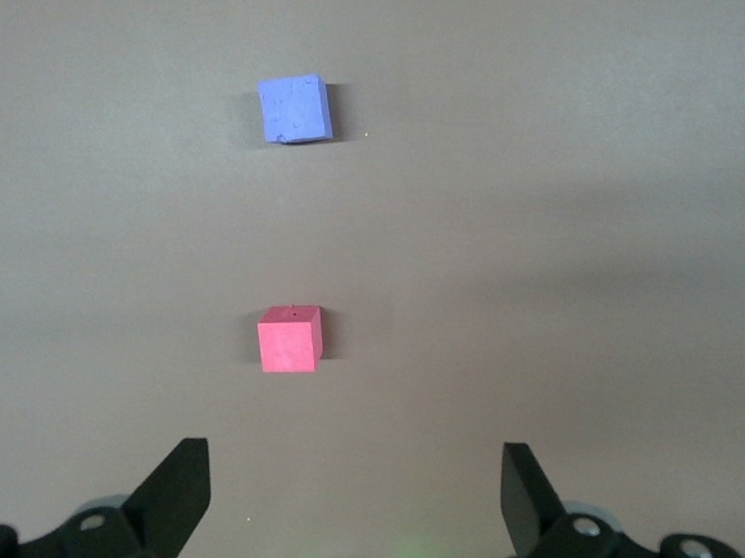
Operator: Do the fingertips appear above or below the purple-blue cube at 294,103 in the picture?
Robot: Below
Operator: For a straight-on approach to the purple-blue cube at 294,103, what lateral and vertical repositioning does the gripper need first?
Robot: Left by 8.2cm, up by 20.9cm
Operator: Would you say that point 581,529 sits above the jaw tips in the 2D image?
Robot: No
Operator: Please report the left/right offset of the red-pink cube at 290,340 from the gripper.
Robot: Left by 9.8cm
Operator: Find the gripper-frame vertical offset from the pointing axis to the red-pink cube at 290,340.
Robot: Down by 3.6cm
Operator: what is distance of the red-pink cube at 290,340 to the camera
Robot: Around 55.0cm
